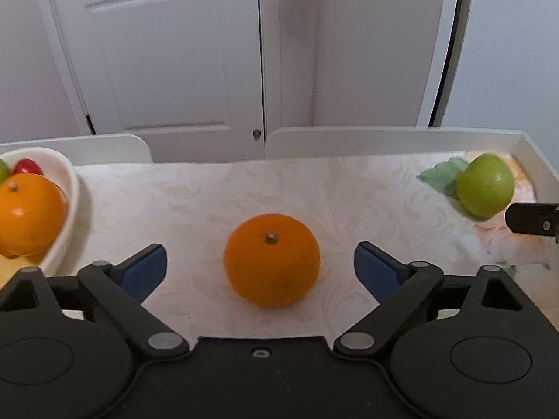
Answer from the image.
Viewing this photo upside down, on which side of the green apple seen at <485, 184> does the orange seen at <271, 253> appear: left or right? right
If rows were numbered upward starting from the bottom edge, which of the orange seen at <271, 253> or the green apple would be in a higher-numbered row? the green apple
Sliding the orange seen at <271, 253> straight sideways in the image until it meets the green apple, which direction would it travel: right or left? right
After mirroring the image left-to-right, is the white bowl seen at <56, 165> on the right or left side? right
